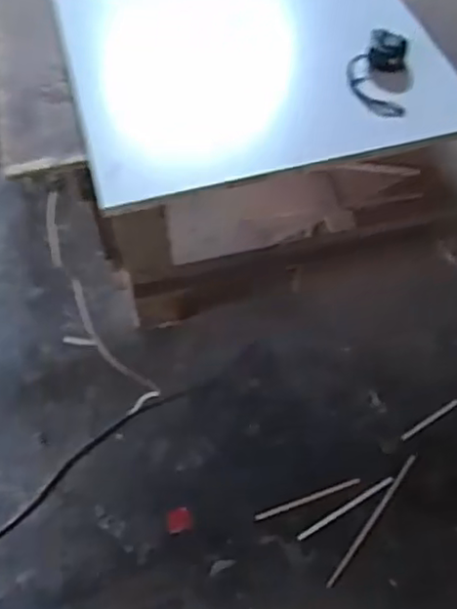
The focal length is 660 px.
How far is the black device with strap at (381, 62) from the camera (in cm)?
95.9
